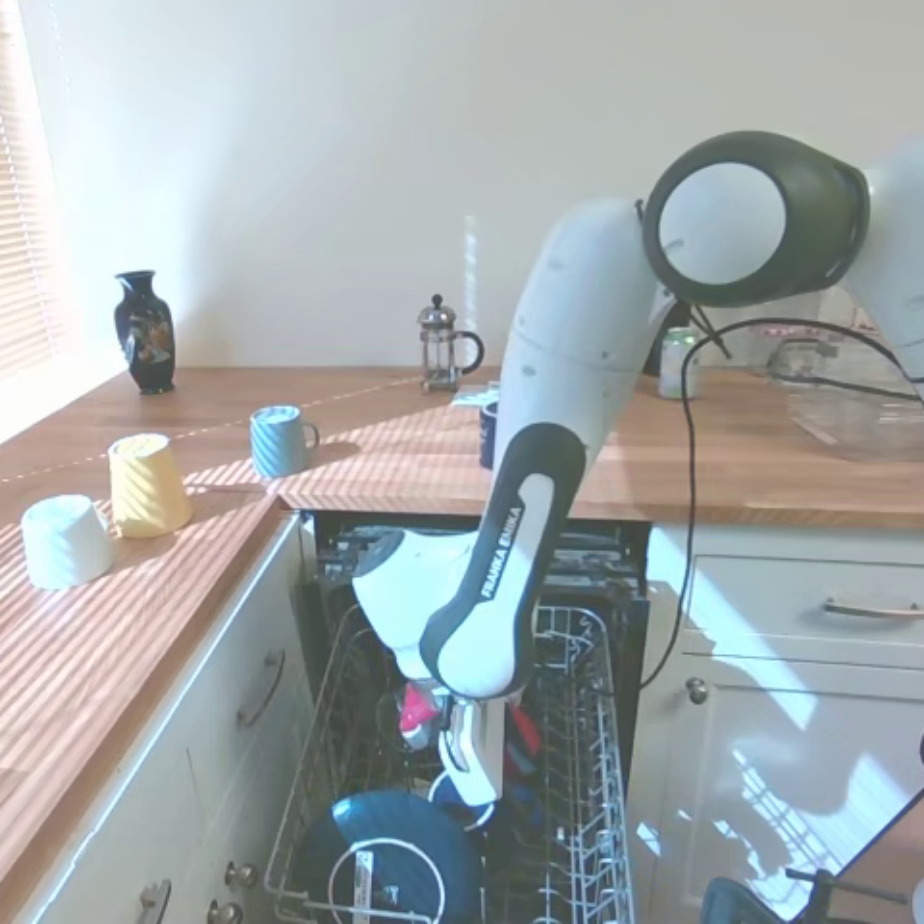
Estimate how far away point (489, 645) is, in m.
0.63
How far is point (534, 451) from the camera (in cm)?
58.2
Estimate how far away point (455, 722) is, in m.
0.75
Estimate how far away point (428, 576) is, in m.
0.74
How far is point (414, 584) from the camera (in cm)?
73.7
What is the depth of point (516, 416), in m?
0.60
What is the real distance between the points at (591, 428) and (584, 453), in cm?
2.1
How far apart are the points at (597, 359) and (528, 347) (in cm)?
5.4
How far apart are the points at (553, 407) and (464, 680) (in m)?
0.24
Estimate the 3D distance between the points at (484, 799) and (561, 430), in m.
0.39
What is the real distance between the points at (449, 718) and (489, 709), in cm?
8.7
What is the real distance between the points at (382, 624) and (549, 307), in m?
0.35
